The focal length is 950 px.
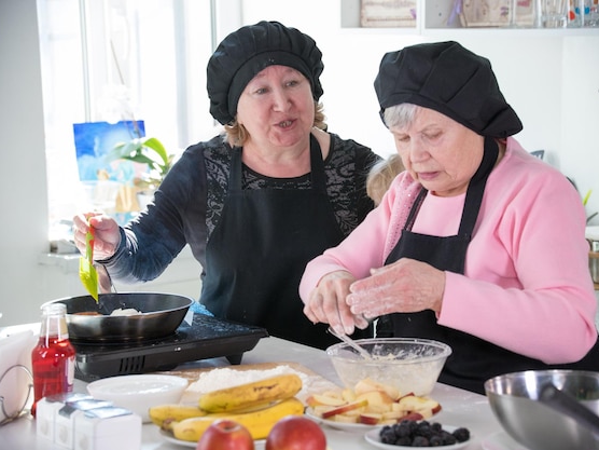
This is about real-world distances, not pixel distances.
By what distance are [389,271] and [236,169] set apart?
101 cm

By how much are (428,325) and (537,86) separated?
1852mm

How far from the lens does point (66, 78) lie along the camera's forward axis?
4.72 m

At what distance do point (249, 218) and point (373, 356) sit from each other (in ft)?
2.92

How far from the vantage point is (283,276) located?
2.69 metres

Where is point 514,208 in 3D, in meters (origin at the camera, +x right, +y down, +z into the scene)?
(0.44, -0.03, 1.97)

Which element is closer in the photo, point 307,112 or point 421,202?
point 421,202

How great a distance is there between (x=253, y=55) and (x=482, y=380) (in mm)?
1144

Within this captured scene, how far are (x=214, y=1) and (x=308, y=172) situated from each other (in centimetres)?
254

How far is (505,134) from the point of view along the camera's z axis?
81.2 inches

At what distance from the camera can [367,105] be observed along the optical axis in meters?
4.60

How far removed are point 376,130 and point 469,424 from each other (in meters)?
2.96

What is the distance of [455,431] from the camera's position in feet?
5.08

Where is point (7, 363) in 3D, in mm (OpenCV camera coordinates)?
(-556, 262, 1818)

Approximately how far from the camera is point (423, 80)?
202 cm

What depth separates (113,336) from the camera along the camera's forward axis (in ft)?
6.83

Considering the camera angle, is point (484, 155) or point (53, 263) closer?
point (484, 155)

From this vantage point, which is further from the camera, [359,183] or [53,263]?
[53,263]

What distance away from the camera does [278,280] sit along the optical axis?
2.69 meters

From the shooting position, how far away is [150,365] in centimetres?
207

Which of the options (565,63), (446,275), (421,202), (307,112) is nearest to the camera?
(446,275)

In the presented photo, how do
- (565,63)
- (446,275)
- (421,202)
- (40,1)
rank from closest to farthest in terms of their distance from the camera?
(446,275), (421,202), (565,63), (40,1)

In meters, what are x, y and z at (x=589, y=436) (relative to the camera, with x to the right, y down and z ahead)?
(0.41, 0.30, 1.34)
